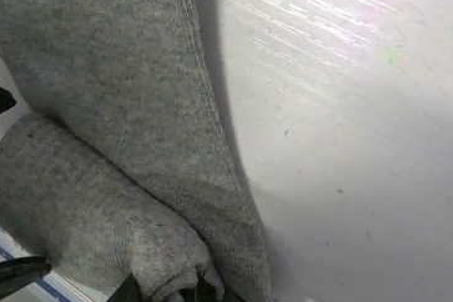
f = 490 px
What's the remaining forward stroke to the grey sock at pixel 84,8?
approximately 31 millimeters
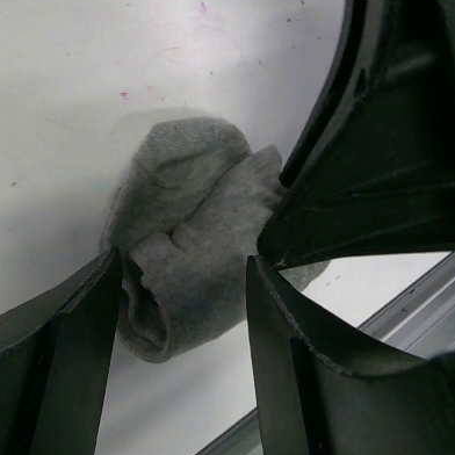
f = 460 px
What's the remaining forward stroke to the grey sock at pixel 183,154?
approximately 54 millimeters
